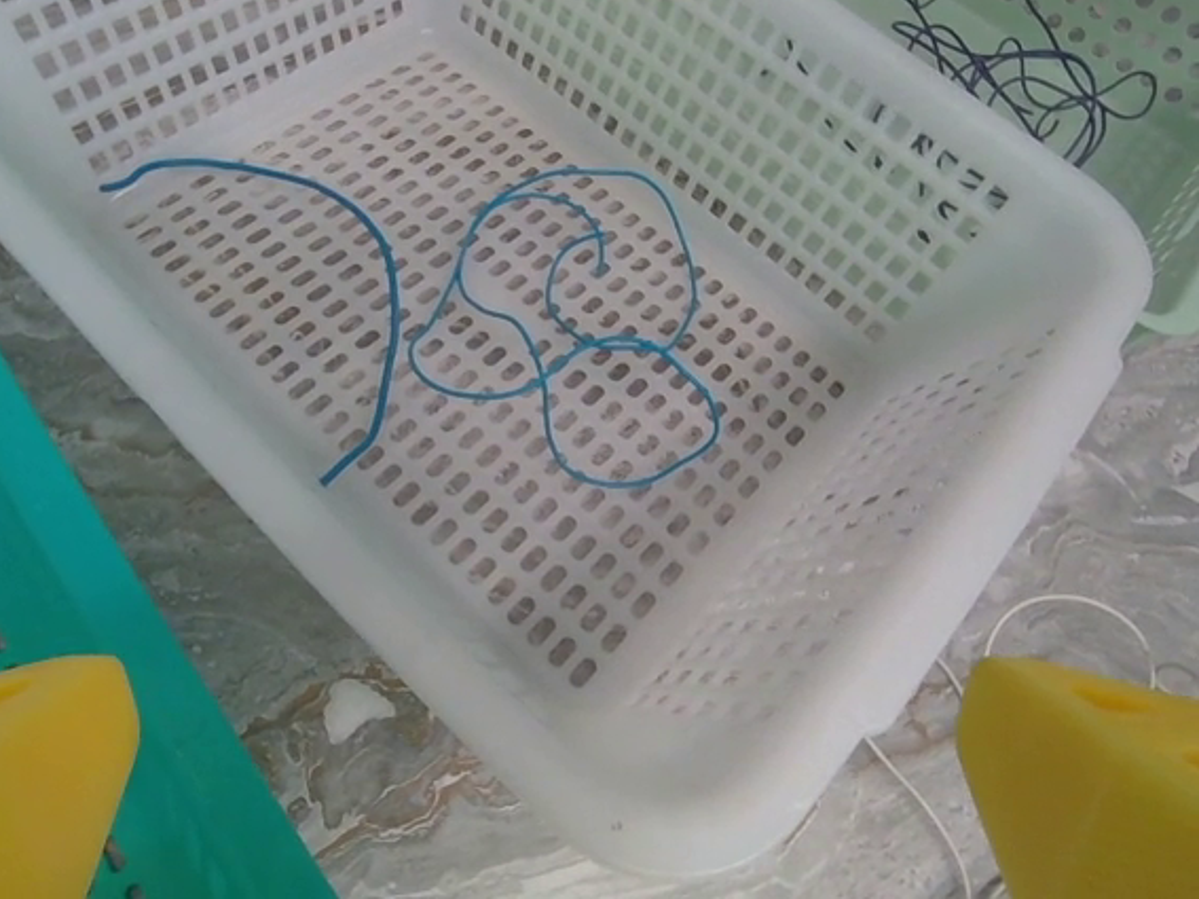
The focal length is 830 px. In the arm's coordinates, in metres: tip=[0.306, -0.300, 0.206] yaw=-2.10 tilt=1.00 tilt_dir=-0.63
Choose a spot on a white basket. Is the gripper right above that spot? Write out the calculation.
White basket: pixel (1030, 223)
Where the gripper would land: (482, 785)
Gap right in the picture ~ 0.180 m
Gap up in the picture ~ 0.176 m
Picture right, in the arm's axes = (cos(yaw), sin(yaw)) = (cos(-2.10), sin(-2.10)) = (-0.505, -0.863)
Picture up, in the arm's axes = (-sin(yaw), cos(yaw)) = (0.863, -0.505)
Move = gap right * picture right + gap up * picture up = 0.180 * (-0.505, -0.863) + 0.176 * (0.863, -0.505) = (0.061, -0.244) m
New position = tip + move = (0.306, -0.300) + (0.061, -0.244) = (0.367, -0.544) m
Distance to move = sqrt(0.061**2 + (-0.244)**2) = 0.252 m
Lined up (within 0.02 m)? 0.252 >= 0.02, so no
